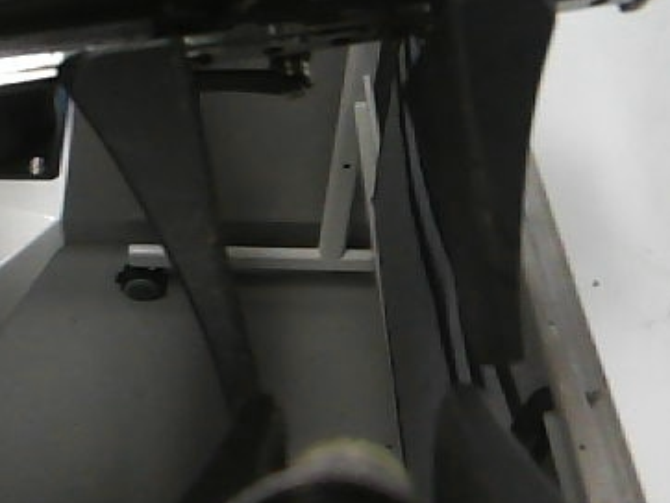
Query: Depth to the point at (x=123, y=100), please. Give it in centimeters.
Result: 16.5 centimeters
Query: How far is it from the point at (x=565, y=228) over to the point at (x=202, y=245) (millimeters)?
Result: 219 millimeters
